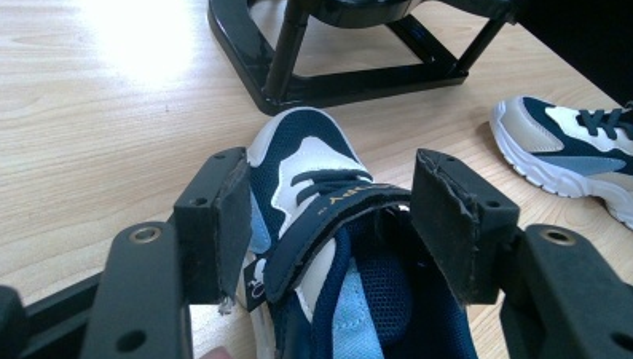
How far apart are the spot at (x=546, y=174) and the spot at (x=549, y=249) in real space, point to point, in cm?
Answer:
The distance from the spot at (x=546, y=174) to the spot at (x=549, y=249) is 31 cm.
Give the depth of the spot at (x=70, y=74) relative to the camera. Report lengths in cm.
Answer:
The spot at (x=70, y=74) lies at roughly 24 cm from the camera.
Tell me which of the spot at (x=160, y=83) and the spot at (x=546, y=174) is more distant from the lens.
Answer:
Depth comparison of the spot at (x=160, y=83) and the spot at (x=546, y=174): the farther is the spot at (x=546, y=174).
So how much further back is the spot at (x=598, y=67) than the spot at (x=549, y=249), then, in cm?
Answer:
The spot at (x=598, y=67) sits deeper in the scene than the spot at (x=549, y=249), by 62 cm.
In this picture, how far from the camera is the spot at (x=373, y=153), in cm?
Answer:
Along the camera's viewing axis, the spot at (x=373, y=153) is 29 cm out.
Can you tell how far the spot at (x=511, y=64) is from the camera, in cm?
Answer:
The camera is separated from the spot at (x=511, y=64) by 49 cm.
what's the real distance the spot at (x=373, y=153) to the spot at (x=511, y=64)
Report lengths in cm.
Answer:
The estimated distance from the spot at (x=511, y=64) to the spot at (x=373, y=153) is 33 cm.
